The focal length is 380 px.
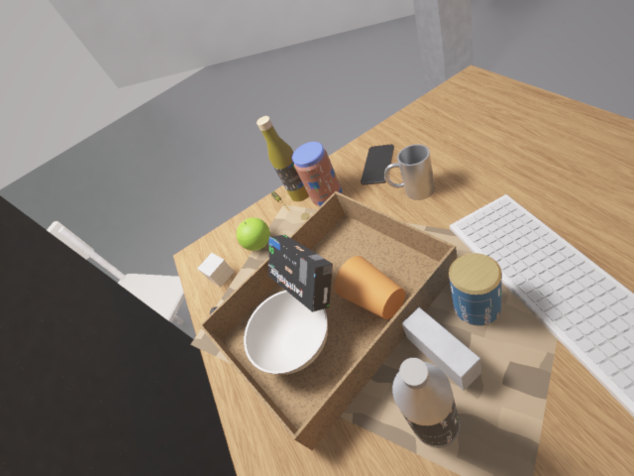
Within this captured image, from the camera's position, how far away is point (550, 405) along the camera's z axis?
0.52m

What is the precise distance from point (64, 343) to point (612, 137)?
113.1 centimetres

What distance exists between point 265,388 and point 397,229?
38.9cm

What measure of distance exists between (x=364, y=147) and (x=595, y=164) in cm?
51.9

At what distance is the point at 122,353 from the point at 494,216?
82.8cm

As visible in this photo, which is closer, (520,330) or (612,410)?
(612,410)

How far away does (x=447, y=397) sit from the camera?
43.3 centimetres

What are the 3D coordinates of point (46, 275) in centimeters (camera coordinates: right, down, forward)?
(-53.7, 7.4, 74.4)

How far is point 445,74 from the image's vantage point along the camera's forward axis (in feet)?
7.48

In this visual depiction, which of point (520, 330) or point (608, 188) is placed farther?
point (608, 188)

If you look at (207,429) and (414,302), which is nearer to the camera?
(414,302)

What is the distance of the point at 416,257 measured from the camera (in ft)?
2.44

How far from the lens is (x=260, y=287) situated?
2.600 ft

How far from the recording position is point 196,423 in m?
0.93

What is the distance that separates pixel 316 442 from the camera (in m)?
0.59

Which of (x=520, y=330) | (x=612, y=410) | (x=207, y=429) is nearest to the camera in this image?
(x=612, y=410)

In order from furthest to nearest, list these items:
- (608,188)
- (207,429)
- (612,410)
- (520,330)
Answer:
(207,429), (608,188), (520,330), (612,410)

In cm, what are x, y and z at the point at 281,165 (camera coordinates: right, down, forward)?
(-8.3, -17.2, 88.6)

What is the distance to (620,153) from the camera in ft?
2.41

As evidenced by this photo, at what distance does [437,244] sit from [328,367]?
29.3 cm

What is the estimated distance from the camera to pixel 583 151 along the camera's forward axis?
30.26 inches

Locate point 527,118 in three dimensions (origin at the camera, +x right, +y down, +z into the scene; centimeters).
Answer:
(49.4, -28.0, 88.2)

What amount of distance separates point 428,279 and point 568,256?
9.31 inches
